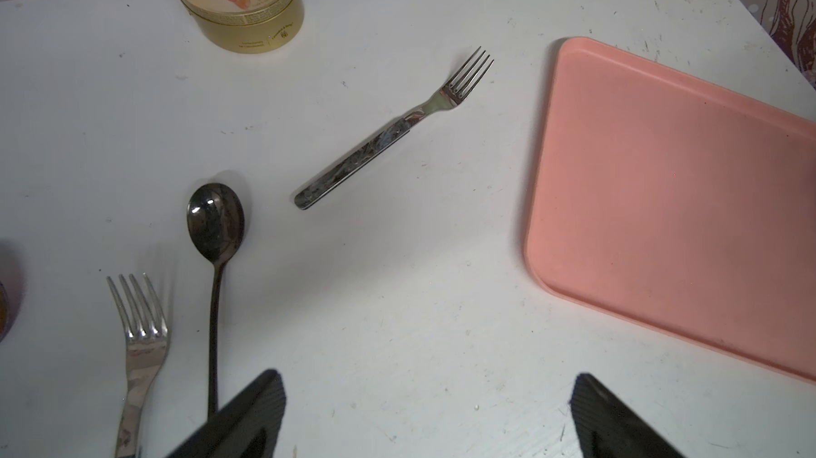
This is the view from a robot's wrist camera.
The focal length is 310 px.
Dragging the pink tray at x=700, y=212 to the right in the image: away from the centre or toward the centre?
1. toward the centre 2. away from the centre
2
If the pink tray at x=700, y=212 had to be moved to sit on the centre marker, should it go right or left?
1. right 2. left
2
